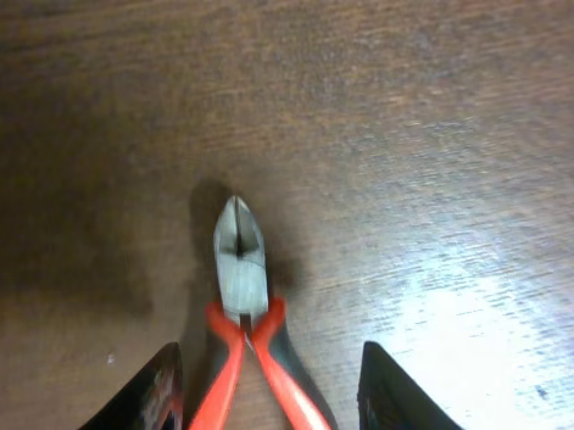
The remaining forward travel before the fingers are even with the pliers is 12 millimetres.
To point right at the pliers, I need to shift 8 millimetres to the left and 8 millimetres up.
